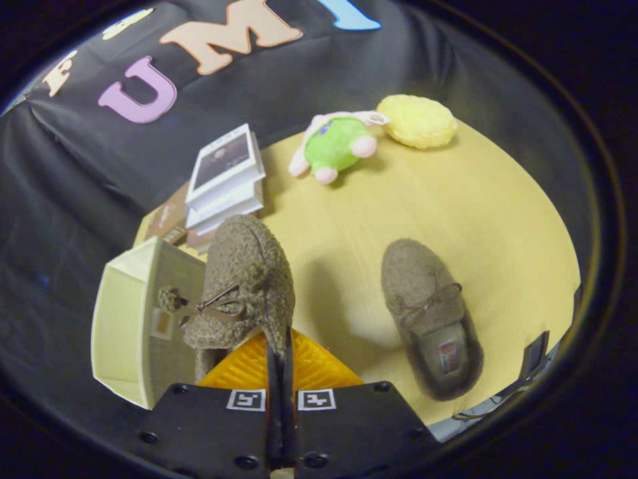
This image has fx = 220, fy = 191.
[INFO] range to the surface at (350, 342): 27.1 centimetres
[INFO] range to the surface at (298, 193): 43.9 centimetres
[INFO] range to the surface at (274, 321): 11.7 centimetres
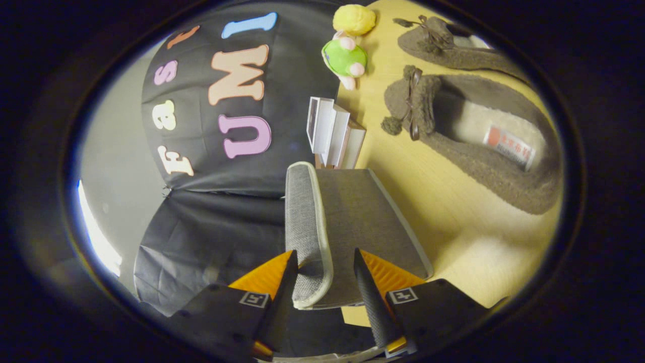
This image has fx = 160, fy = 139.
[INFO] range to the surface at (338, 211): 22.0 centimetres
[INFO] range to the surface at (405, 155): 26.2 centimetres
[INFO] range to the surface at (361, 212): 22.5 centimetres
